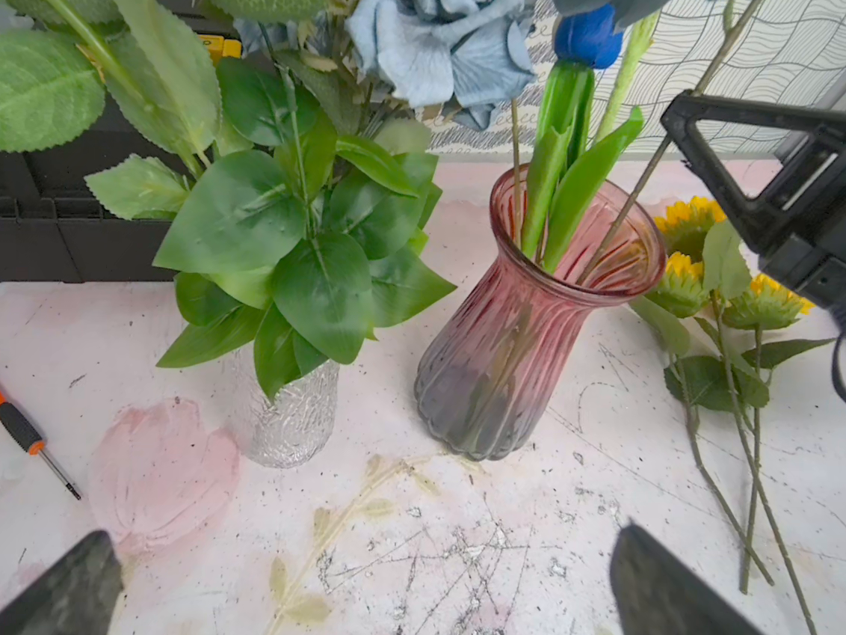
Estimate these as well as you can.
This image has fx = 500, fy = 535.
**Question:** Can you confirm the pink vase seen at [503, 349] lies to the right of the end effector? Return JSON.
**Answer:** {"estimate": true}

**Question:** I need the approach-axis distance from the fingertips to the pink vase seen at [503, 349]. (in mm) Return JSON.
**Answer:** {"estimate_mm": 206}

